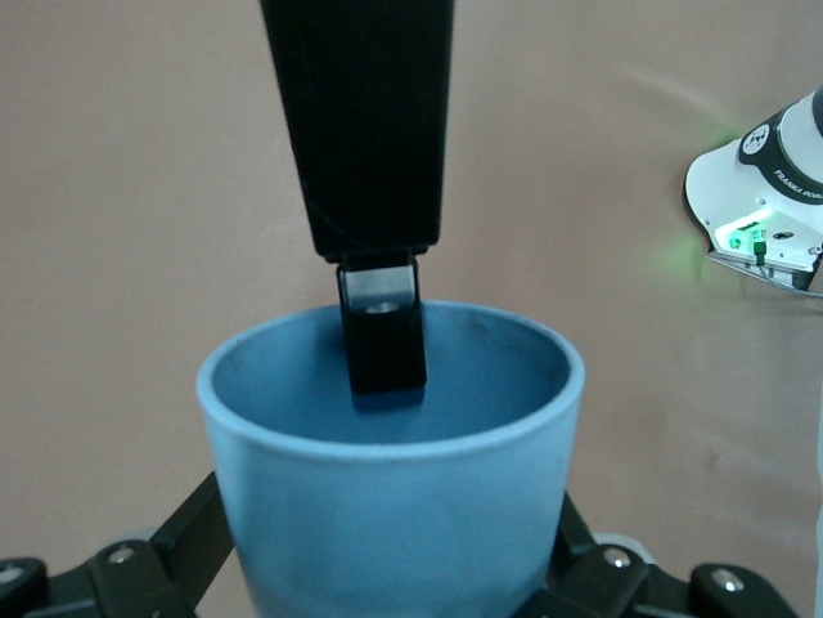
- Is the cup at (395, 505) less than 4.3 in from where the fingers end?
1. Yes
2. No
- 1
